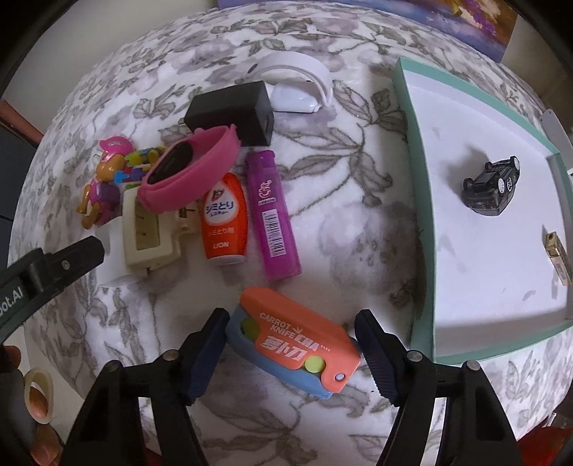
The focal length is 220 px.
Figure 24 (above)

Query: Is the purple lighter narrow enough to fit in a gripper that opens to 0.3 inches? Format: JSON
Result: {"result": false}
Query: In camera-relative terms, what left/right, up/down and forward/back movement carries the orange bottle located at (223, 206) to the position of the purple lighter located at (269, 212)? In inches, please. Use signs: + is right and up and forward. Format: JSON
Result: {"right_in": 1.0, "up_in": -0.1, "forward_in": 0.2}
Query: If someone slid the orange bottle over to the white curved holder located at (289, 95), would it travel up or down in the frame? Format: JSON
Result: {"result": "up"}
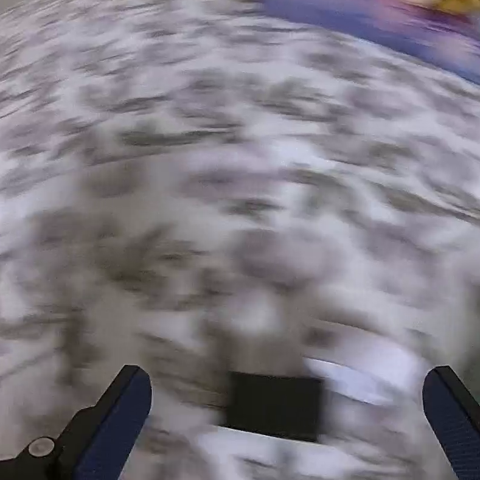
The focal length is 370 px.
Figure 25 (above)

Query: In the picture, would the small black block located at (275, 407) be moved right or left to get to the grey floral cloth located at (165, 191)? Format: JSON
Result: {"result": "left"}
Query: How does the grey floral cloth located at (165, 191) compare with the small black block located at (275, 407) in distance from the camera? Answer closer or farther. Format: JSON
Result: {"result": "farther"}
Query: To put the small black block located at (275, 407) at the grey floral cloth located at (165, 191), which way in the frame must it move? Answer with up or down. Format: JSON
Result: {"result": "up"}
